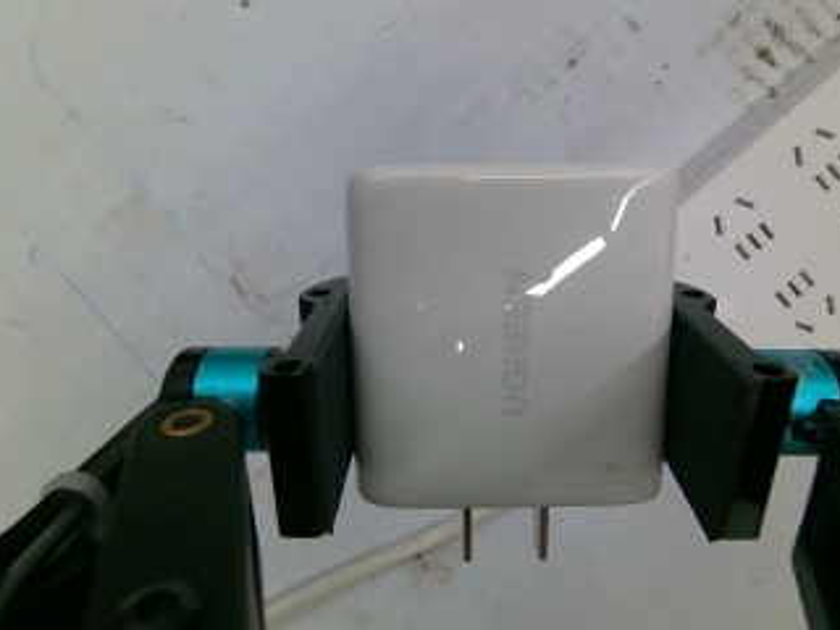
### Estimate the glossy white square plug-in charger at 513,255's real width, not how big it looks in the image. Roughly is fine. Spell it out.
fifty millimetres

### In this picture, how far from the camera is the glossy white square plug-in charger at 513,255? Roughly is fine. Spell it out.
eighty-six millimetres

